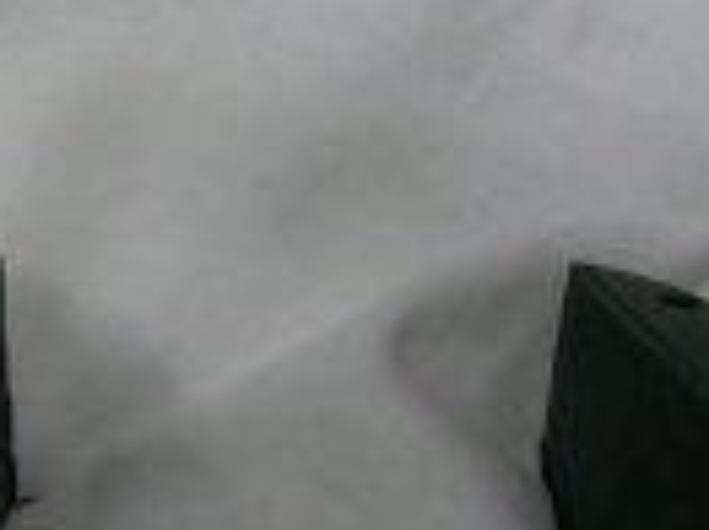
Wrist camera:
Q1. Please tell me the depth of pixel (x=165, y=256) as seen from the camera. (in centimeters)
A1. 9.9 centimeters

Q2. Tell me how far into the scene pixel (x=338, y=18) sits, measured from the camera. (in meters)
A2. 0.107 meters

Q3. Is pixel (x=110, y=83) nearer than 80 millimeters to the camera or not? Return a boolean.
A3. false

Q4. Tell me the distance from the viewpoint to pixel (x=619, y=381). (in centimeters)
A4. 8.6 centimeters

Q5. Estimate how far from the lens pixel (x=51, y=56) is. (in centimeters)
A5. 10.8 centimeters

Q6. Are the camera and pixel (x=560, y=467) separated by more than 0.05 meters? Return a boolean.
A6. true

